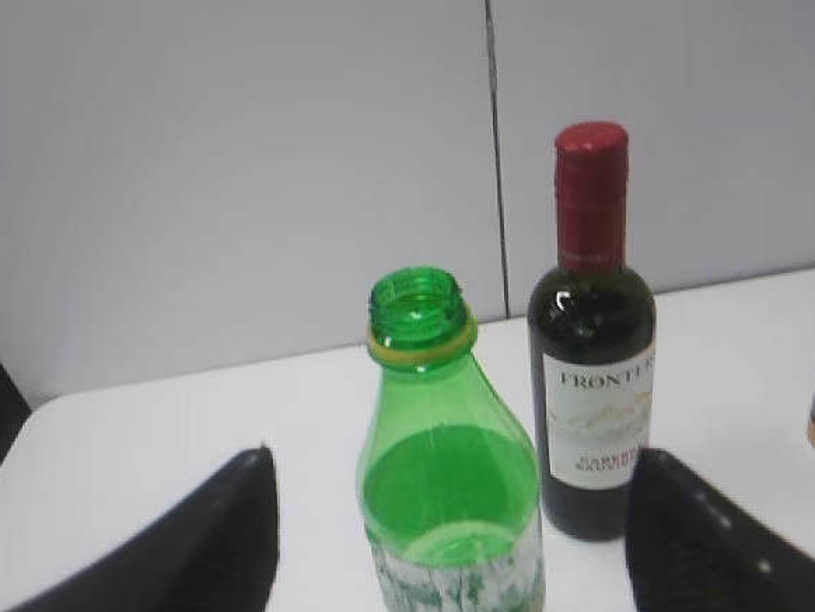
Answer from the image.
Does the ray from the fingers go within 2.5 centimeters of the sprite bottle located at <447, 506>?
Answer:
No
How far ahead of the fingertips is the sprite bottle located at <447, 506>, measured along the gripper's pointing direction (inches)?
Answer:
Roughly 3.1 inches ahead of the tips.
